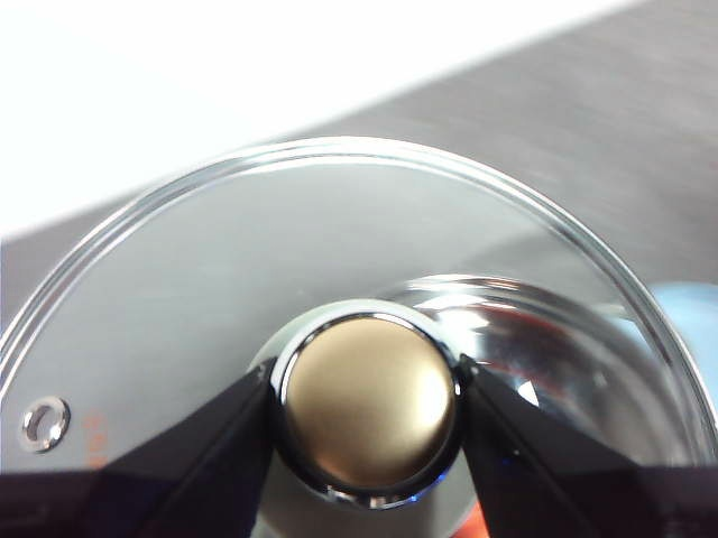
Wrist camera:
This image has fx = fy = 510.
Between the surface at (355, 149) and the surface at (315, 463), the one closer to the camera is the surface at (315, 463).
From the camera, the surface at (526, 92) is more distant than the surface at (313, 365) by 65.9 cm.
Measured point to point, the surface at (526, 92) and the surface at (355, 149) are 61.0 cm apart.
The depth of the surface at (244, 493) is 10.0 cm.
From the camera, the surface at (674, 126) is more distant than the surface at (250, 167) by 42.9 cm.
